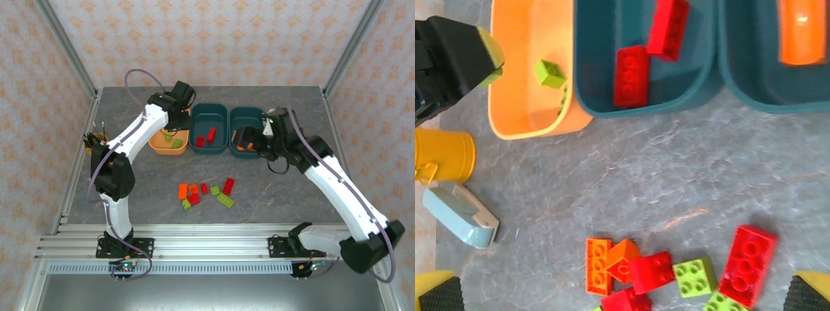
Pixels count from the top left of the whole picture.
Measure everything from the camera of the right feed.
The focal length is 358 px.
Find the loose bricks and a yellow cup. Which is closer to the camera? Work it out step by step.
Loose bricks: pixel (748, 260), depth ~ 30.4 cm
Yellow cup: pixel (439, 157), depth ~ 57.3 cm
Compare the depths: 30.4 < 57.3
Closer to the camera: loose bricks
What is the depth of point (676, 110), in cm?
35.4
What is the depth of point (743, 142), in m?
0.337
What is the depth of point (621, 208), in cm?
42.0
